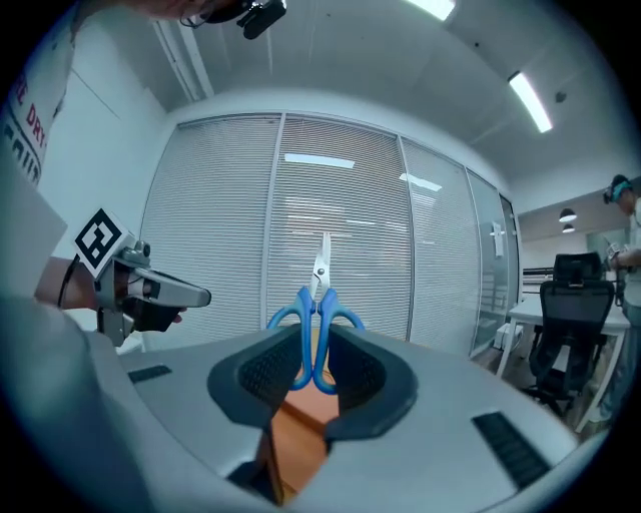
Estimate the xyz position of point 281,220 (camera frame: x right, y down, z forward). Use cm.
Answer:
(-25.2, -21.7, 96.6)

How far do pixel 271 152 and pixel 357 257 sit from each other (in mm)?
1010

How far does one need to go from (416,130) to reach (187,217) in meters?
2.38

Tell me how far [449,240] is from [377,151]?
107.0 centimetres

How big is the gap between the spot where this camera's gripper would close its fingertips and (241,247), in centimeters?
95.9

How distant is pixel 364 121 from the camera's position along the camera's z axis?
44.61 inches

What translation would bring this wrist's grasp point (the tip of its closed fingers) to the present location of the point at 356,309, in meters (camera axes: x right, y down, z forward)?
(0.253, 0.328, 0.886)

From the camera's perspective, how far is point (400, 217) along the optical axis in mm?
1106

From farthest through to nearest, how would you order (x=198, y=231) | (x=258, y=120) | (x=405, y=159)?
(x=405, y=159) → (x=258, y=120) → (x=198, y=231)

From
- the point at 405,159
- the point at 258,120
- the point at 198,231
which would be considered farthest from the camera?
the point at 405,159

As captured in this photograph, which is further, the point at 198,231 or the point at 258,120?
the point at 258,120

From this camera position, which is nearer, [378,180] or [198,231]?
[198,231]

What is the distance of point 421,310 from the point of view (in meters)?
1.08

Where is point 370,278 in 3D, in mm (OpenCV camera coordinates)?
(350, 170, 1028)

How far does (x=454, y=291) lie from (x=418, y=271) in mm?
562

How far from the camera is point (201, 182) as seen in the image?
2.962 ft

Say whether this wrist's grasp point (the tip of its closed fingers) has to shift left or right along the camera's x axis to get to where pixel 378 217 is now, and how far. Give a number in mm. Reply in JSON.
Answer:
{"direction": "right", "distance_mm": 439}

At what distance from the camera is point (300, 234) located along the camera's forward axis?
977 mm

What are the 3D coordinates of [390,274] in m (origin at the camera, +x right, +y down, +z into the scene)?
(0.515, 0.149, 1.054)

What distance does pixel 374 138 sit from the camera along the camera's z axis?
115.6 centimetres

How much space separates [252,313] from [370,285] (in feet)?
2.67

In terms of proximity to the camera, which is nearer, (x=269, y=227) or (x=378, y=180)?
(x=269, y=227)

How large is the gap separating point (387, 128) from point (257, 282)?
178.7 centimetres

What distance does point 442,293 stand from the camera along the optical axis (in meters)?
1.13

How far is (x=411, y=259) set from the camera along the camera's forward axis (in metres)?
1.09

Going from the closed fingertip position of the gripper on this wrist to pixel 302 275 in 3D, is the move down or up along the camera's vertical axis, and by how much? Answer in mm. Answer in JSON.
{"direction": "down", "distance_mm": 83}

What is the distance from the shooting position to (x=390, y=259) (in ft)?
3.49
